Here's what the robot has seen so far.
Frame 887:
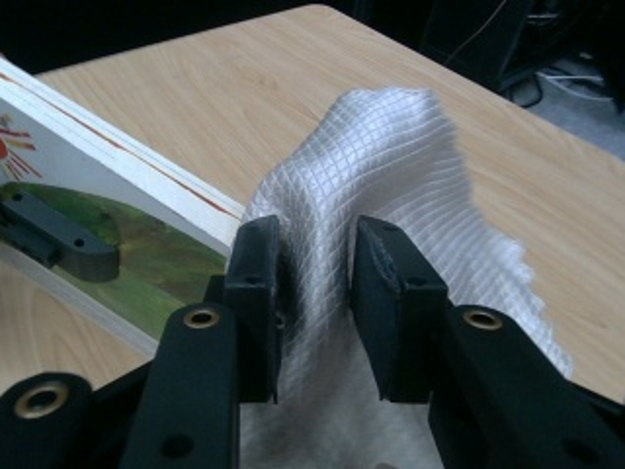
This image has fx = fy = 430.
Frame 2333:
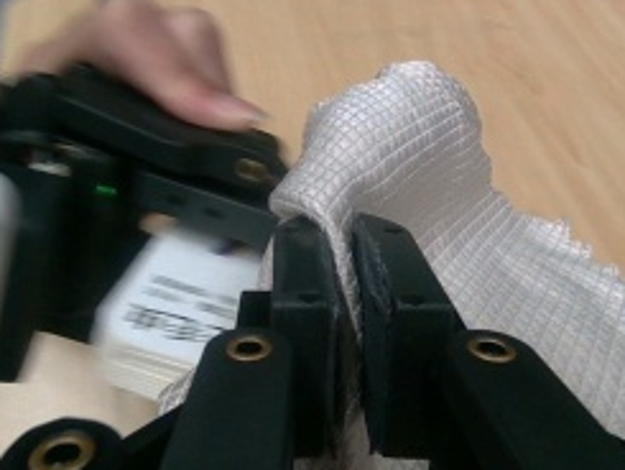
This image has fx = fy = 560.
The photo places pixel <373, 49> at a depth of 0.44m.
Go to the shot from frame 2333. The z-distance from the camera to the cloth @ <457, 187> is 0.16m.
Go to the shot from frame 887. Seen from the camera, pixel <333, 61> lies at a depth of 0.50m.
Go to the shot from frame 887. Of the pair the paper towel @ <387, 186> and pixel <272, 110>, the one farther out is pixel <272, 110>.
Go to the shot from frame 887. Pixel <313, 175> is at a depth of 0.10m.
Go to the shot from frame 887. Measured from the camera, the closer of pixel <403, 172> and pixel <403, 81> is pixel <403, 172>.
